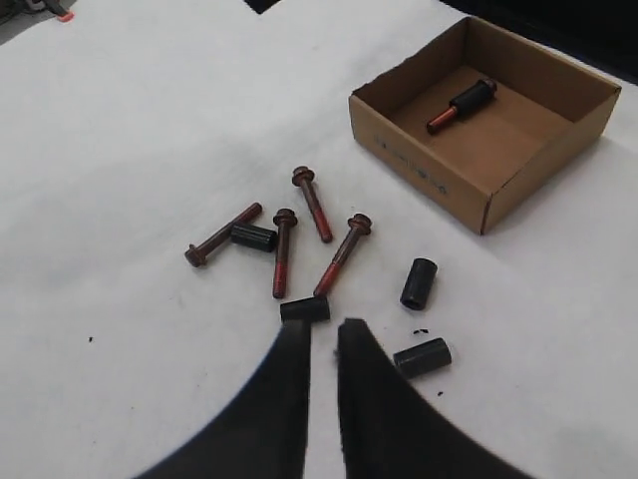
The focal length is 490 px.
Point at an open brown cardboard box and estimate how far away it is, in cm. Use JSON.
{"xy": [419, 165], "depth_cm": 38.0}
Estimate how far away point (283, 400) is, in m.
0.08
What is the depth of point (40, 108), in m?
0.53
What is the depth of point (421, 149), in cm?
36.5
